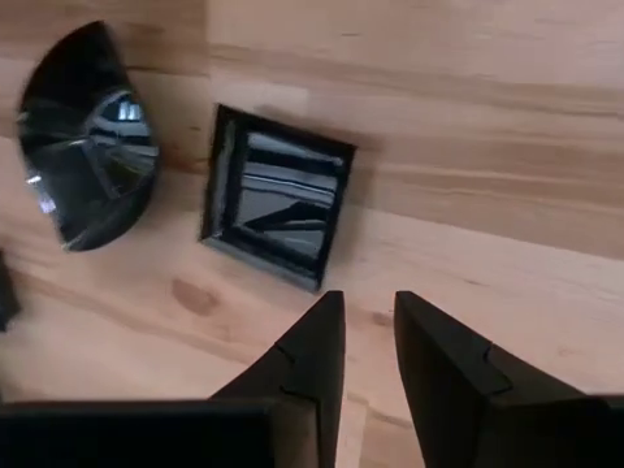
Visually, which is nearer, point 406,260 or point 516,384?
point 516,384

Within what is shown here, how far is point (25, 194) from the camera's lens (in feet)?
0.884

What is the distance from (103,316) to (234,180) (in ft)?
0.472

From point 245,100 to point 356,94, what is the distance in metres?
0.051

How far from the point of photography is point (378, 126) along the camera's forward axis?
16.0cm

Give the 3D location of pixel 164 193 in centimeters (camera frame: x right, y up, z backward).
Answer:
(-7.4, 2.1, -21.7)

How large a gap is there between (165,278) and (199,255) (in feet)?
0.096

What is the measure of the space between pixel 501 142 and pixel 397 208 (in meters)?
0.045

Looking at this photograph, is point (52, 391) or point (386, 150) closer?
point (386, 150)

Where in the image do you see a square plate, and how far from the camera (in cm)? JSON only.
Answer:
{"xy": [277, 195], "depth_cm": 17.6}

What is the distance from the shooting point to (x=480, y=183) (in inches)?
5.86

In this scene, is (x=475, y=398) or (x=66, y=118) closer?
(x=475, y=398)

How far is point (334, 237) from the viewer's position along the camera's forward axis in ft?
0.591

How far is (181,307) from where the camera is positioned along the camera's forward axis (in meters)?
0.232

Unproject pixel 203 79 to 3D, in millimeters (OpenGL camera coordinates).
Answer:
(-48, 68, -190)

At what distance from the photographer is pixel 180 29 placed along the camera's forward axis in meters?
0.189

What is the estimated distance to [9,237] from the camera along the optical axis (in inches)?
11.30

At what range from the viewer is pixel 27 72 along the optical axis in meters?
0.242
